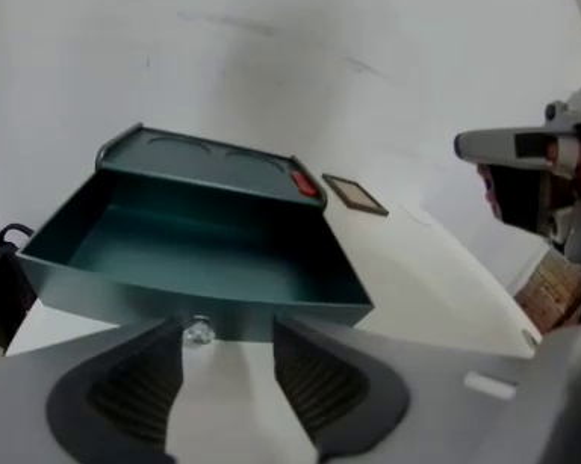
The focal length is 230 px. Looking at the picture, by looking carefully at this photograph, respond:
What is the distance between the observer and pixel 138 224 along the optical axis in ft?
0.66

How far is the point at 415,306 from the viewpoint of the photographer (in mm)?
296

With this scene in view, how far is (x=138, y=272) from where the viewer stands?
0.16 metres

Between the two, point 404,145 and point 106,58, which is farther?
point 404,145

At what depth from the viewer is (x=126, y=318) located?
4.95 inches

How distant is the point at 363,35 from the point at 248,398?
626 mm

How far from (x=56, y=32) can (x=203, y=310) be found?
23.99 inches

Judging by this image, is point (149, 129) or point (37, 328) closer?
point (37, 328)

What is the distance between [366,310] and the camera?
166mm

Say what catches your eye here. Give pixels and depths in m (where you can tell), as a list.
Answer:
- small clear knob (197,334)
- drawer (197,256): 0.208 m

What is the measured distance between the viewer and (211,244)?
0.23 meters

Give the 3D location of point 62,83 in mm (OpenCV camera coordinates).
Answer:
(-464, -317, 265)

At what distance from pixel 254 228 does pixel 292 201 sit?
5.7 cm

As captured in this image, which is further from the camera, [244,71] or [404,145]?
[404,145]

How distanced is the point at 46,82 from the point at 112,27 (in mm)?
203

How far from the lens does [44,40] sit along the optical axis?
0.19 meters

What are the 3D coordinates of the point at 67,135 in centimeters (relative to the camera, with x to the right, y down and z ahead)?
(-49.9, -22.0, 33.1)

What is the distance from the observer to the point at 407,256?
16.06 inches
